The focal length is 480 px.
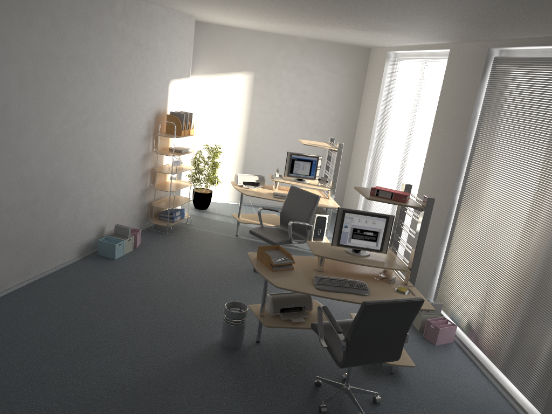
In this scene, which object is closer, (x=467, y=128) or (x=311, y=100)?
(x=467, y=128)

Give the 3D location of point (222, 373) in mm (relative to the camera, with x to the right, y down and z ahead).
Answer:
(-435, 1362, 3915)

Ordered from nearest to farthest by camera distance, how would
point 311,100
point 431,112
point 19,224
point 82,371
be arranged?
point 82,371
point 19,224
point 431,112
point 311,100

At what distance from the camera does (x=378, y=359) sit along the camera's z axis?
137 inches

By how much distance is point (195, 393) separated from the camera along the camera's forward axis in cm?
363

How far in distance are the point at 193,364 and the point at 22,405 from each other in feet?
4.15

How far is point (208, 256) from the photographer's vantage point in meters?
6.20

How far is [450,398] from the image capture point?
4008mm

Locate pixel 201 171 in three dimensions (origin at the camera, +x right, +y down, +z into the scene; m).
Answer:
(-1.21, -0.58, 7.83)

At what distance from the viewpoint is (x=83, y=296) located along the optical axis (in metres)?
4.80

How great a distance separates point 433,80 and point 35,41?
15.5 feet

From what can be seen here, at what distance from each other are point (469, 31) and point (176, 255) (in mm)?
4139

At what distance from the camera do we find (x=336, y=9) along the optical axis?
411 cm

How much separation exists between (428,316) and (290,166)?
2976 mm

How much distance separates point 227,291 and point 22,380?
2262 mm

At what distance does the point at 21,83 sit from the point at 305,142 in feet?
12.5

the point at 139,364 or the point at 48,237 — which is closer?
the point at 139,364

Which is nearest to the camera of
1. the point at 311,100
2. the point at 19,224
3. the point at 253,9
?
the point at 19,224

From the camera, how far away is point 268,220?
707cm

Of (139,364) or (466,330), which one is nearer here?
(139,364)

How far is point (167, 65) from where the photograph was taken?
6533 mm

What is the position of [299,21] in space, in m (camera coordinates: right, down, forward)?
(0.28, -2.13, 5.49)

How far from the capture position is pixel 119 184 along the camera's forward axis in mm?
6064
